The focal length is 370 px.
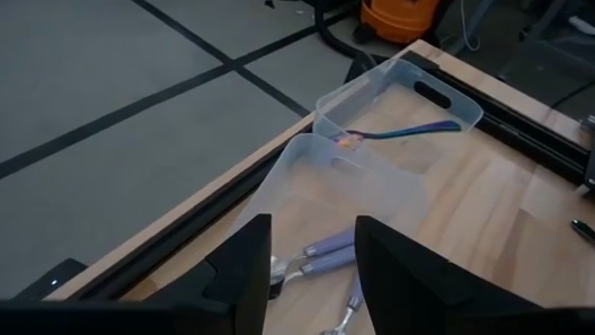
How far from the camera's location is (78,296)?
0.903 ft

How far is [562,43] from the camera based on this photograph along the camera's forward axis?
2.380m

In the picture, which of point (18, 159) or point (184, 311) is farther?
point (18, 159)

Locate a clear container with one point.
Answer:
(374,192)

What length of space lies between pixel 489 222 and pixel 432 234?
0.088 metres

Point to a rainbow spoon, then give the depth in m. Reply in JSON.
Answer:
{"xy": [408, 133], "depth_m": 0.476}

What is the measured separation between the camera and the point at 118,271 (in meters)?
0.298

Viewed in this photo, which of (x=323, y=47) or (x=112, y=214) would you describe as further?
(x=323, y=47)

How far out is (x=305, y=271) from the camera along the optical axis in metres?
0.335

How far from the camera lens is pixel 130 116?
160.4 centimetres

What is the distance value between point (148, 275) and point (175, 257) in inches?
1.08

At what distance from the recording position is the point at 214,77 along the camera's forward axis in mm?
1934

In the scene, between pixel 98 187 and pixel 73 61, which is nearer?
pixel 98 187

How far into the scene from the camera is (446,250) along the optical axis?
40.1 cm

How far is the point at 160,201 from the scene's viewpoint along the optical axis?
4.405ft

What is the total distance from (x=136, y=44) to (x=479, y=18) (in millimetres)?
2283

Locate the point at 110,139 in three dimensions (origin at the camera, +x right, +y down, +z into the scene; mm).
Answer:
(-779, -118, 1493)

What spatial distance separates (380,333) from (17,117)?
5.976 feet

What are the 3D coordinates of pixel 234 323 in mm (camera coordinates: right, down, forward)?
(-10, 25, 58)
